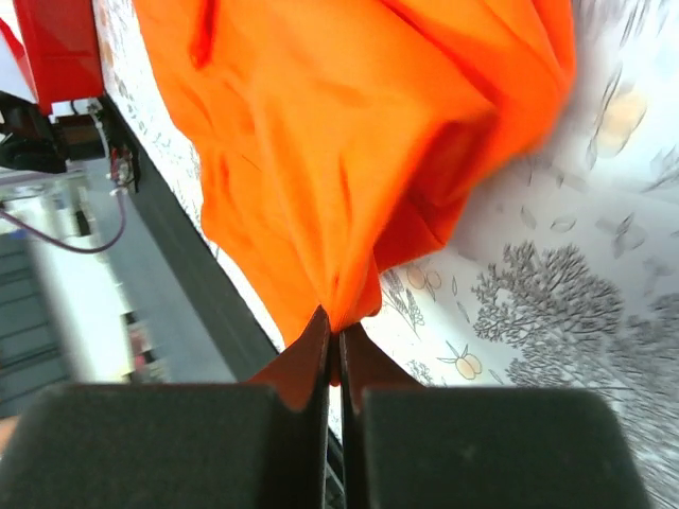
Operator: Which is closest to the camera between the spot at pixel (x=169, y=306) and the spot at pixel (x=237, y=248)?
Robot: spot at pixel (x=237, y=248)
Operator: Tell me the distance from the viewpoint to the spot at pixel (x=454, y=225). Use centimetres. Number only.
Robot: 15.8
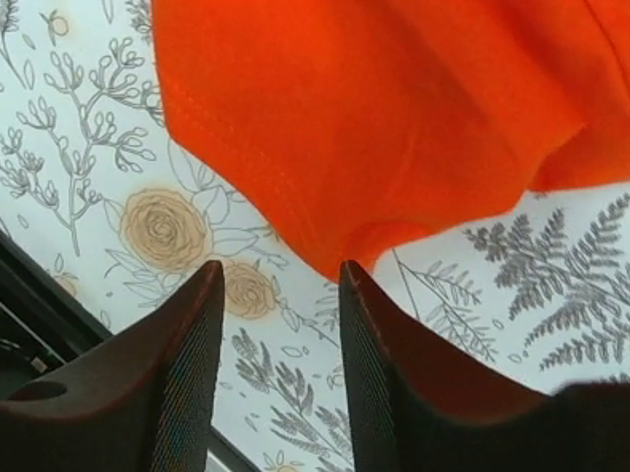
Operator: Which is closest to the camera between the spot at pixel (x=45, y=233) and the spot at pixel (x=584, y=220)?
Robot: spot at pixel (x=584, y=220)
Operator: Tell me the distance from the viewpoint to the spot at pixel (x=433, y=173). Use centimetres. Number only.
Robot: 20.9
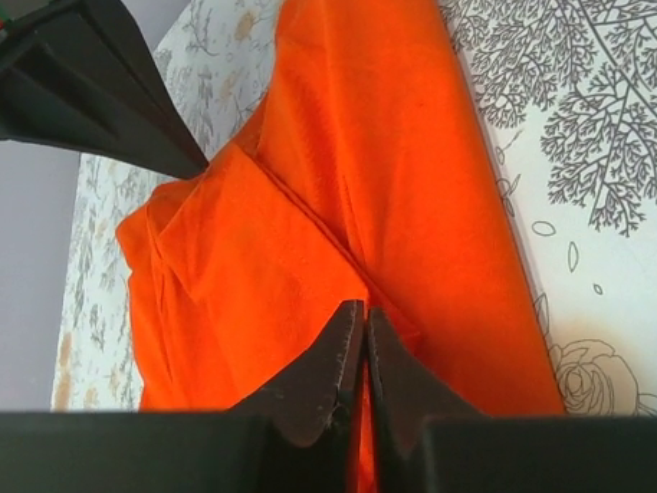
Operator: Which is closest to the camera between the spot at pixel (x=549, y=124) and the spot at pixel (x=148, y=253)?
Robot: spot at pixel (x=549, y=124)
Operator: Tell me the distance from the viewpoint to the spot at pixel (x=240, y=289). Use centimetres. Number only.
Robot: 22.0
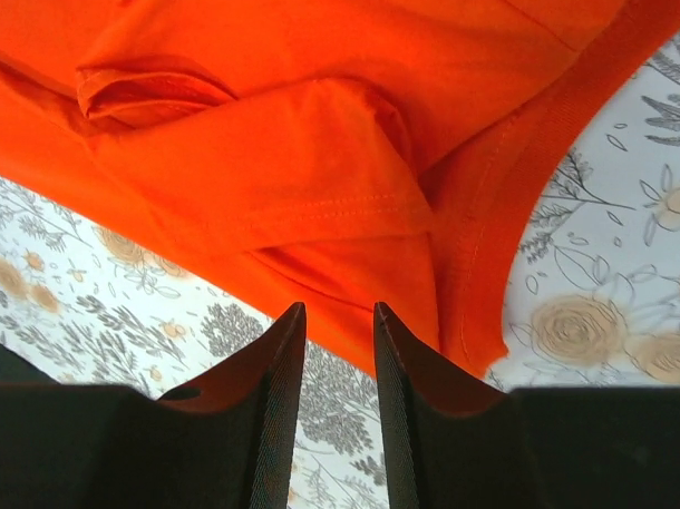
Operator: Which is closest to the camera between the spot at pixel (x=192, y=267) and the spot at pixel (x=581, y=201)?
Robot: spot at pixel (x=581, y=201)
Operator: Tell me the distance from the viewpoint to the spot at pixel (x=634, y=146). Use centimetres. Number only.
Robot: 16.1
